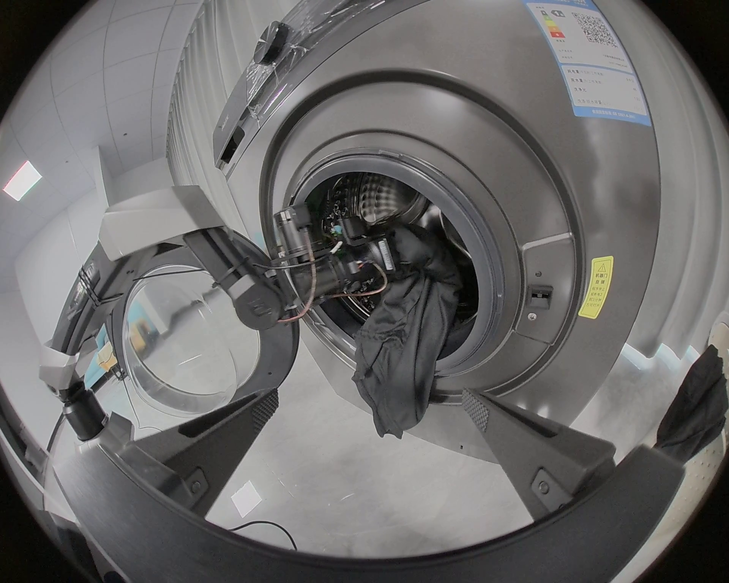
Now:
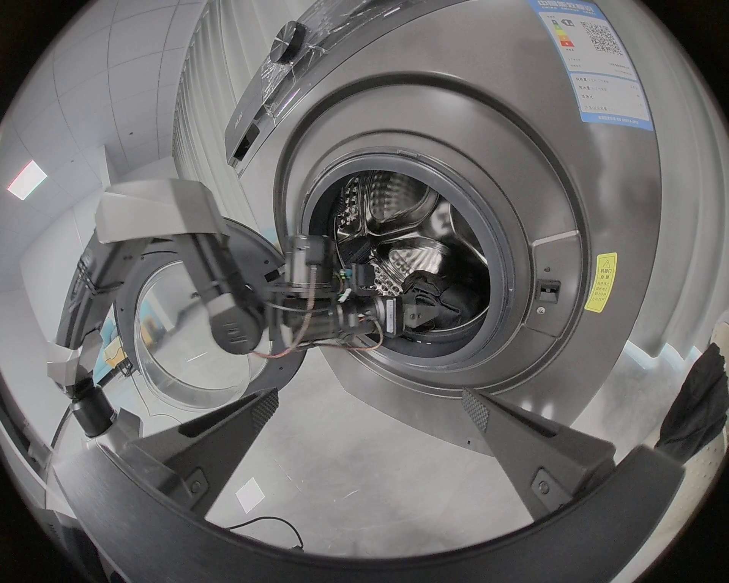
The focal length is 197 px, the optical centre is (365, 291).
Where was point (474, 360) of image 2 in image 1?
[464, 366]
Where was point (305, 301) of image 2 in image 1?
moved
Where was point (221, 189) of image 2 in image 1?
[213, 191]
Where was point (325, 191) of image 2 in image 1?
[309, 194]
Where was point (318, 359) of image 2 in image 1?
[309, 363]
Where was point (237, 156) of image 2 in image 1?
[224, 158]
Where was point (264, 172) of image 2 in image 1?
[250, 174]
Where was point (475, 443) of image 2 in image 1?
[468, 448]
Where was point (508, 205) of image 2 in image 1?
[497, 207]
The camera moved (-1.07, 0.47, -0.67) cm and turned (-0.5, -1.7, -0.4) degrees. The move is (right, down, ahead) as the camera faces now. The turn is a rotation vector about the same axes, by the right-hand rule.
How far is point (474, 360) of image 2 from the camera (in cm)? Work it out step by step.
Same point in image 1: (464, 366)
Lens distortion: too large to triangulate
Depth by eye ~ 23.4 cm
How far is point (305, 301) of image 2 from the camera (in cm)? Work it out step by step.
Same point in image 1: it moved, so can't triangulate
Depth by eye ~ 21.4 cm
